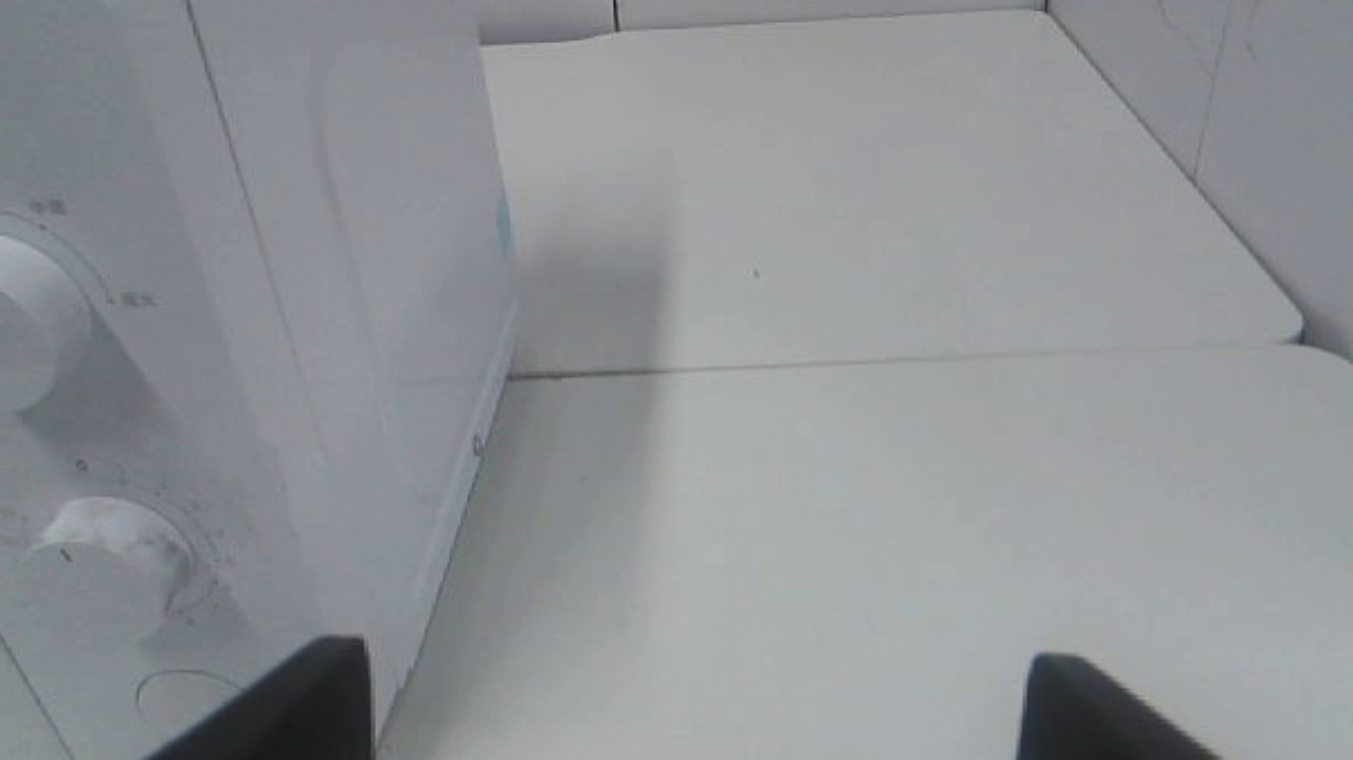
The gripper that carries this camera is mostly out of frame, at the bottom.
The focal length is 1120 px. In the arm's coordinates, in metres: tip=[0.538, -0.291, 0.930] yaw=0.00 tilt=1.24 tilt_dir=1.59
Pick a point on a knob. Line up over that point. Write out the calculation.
Knob: pixel (39, 315)
Spot straight below the gripper: below the picture
Gap right in the picture ≈ -0.143 m
Gap up in the picture ≈ 0.133 m
Picture right, in the arm's axes = (cos(yaw), sin(yaw)) = (cos(0.00), sin(0.00)) = (1.000, 0.000)
Picture up, in the arm's axes = (-sin(yaw), cos(yaw)) = (0.000, 1.000)
Move = gap right · picture right + gap up · picture up = -0.143 · (1.000, 0.000) + 0.133 · (0.000, 1.000) = (-0.143, 0.133) m
New position = tip + move = (0.538, -0.291) + (-0.143, 0.133) = (0.395, -0.158) m
Length of the move = √((-0.143)² + 0.133²) = 0.195 m
Lined up before moving (within 0.02 m)? 0.195 ≥ 0.02, so no
